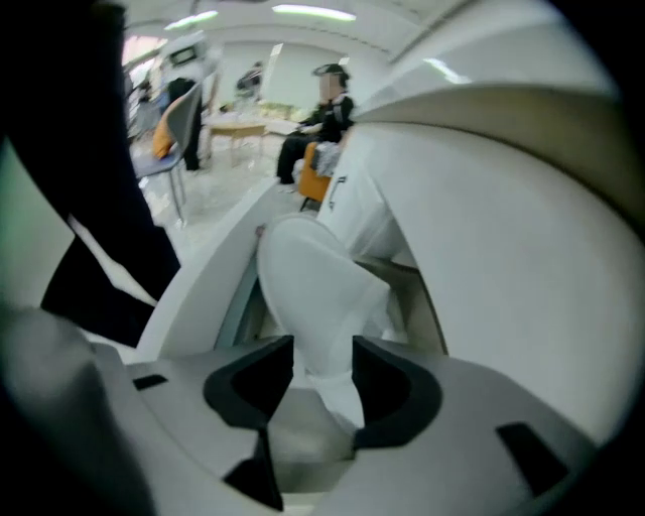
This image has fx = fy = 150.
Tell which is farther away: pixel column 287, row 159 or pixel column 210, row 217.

Pixel column 287, row 159

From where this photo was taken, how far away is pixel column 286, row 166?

Around 43.9 inches

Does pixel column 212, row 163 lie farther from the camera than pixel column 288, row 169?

Yes

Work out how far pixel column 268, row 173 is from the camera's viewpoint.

Around 60.3 inches

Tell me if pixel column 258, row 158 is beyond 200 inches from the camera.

No

